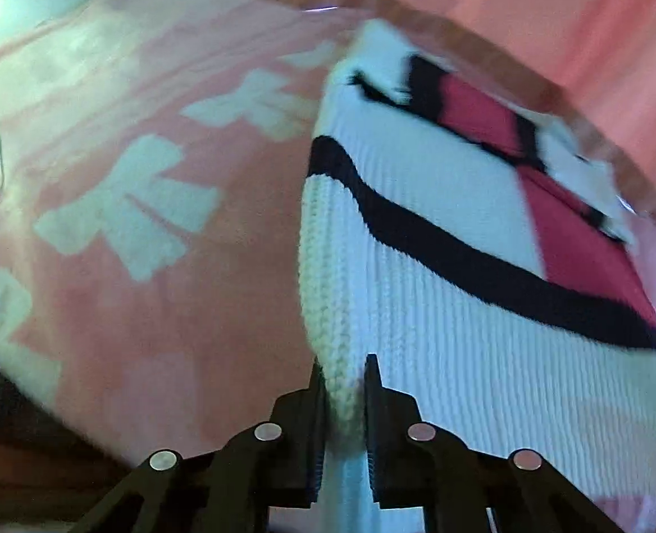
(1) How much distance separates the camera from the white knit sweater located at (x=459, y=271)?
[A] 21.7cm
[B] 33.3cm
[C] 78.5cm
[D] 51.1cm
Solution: [A]
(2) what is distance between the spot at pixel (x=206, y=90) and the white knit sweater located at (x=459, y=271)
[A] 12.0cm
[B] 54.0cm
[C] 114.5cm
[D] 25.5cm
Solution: [D]
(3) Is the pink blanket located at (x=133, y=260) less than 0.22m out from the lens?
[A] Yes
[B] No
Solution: [A]
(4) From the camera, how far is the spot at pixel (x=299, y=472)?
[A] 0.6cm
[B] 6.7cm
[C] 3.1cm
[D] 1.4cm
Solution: [B]
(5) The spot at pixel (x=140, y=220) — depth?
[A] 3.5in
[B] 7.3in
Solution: [B]
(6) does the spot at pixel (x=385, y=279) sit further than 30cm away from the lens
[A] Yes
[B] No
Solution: [B]
